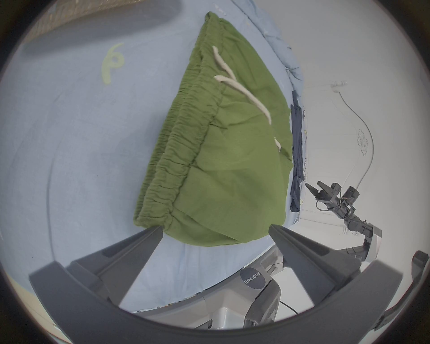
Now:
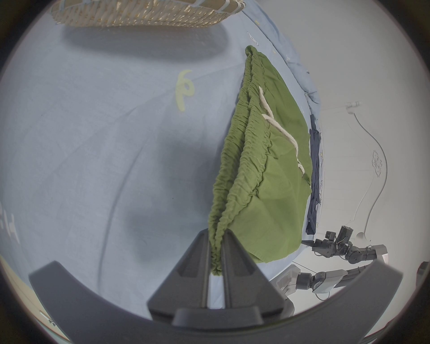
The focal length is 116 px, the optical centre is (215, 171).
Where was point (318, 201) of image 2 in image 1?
[302, 179]
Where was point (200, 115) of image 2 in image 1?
[127, 83]
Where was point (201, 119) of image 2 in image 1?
[129, 87]
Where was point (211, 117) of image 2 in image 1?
[141, 83]
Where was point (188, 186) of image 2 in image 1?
[113, 161]
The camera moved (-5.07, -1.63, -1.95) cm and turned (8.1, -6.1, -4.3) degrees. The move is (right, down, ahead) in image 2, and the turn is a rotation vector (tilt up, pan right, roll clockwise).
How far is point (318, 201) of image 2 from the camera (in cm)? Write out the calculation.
Same point in image 1: (302, 179)
Lens distortion: too large to triangulate
Depth ≈ 65.1 cm
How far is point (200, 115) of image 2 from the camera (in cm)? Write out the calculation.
Same point in image 1: (127, 83)
Lens distortion: too large to triangulate
Depth ≈ 11.3 cm
